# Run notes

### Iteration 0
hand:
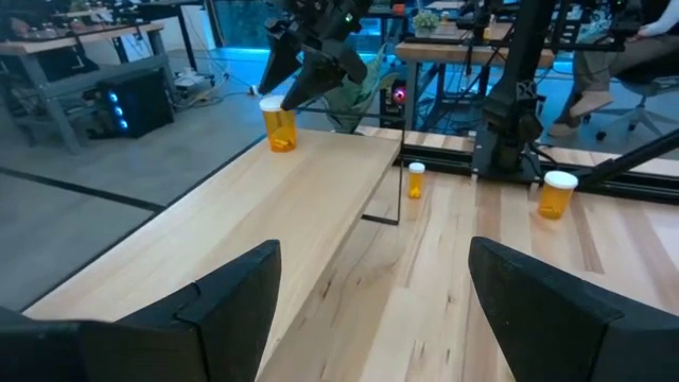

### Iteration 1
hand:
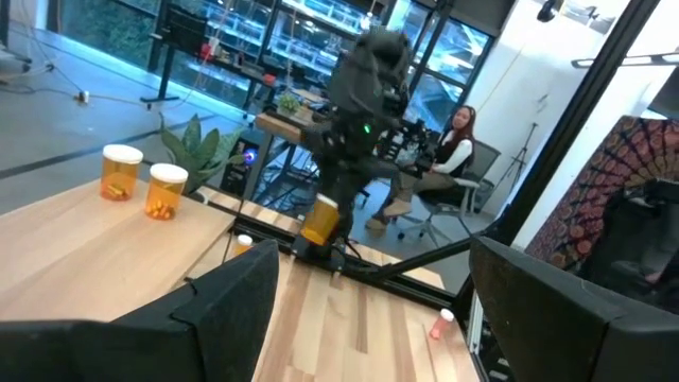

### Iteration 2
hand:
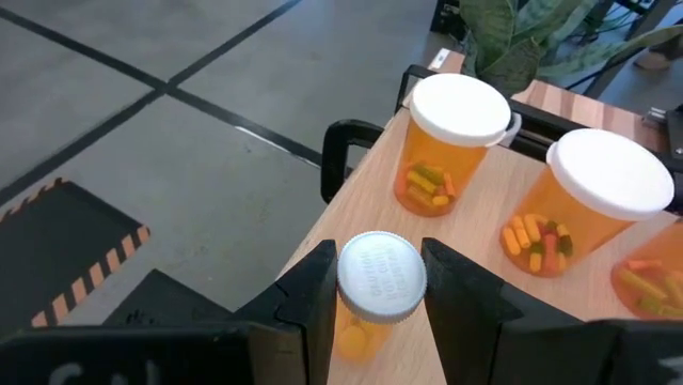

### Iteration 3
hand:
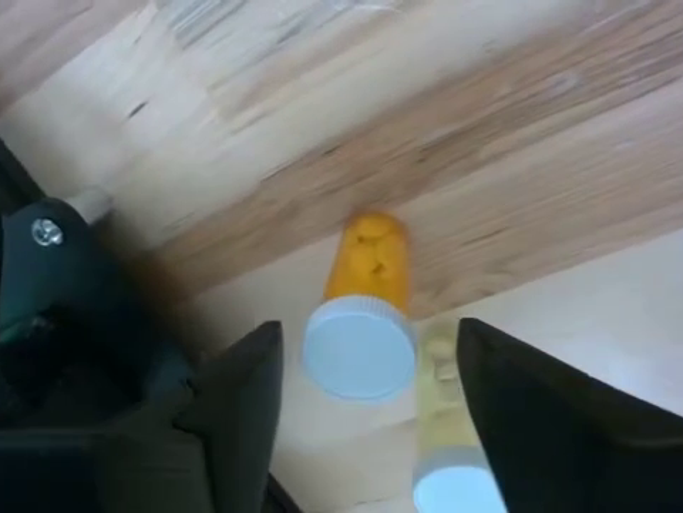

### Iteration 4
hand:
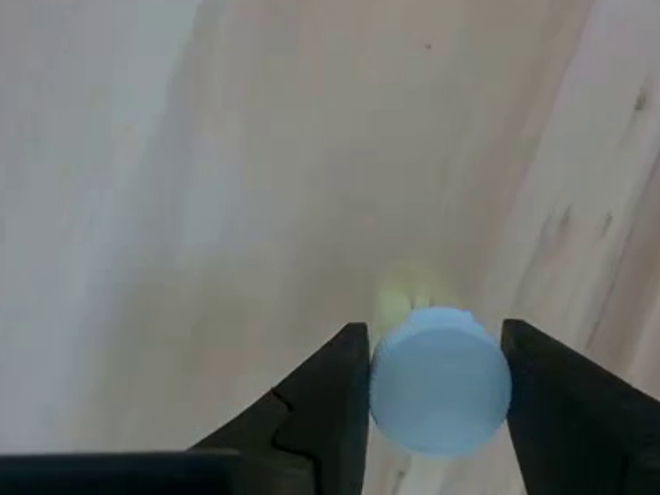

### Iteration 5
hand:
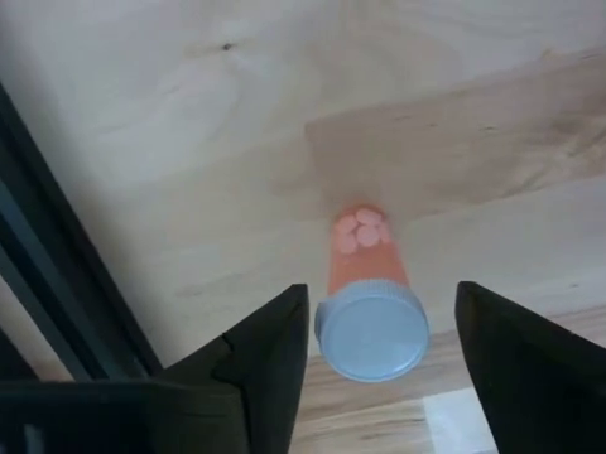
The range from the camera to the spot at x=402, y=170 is 0.5 ft.
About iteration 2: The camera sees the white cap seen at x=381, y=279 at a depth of 0.3 ft.
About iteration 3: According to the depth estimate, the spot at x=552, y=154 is 0.5 ft from the camera.
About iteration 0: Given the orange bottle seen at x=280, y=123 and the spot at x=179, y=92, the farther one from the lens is the spot at x=179, y=92.
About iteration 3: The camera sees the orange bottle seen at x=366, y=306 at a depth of 0.3 ft.
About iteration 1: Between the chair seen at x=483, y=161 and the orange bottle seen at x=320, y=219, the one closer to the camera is the orange bottle.
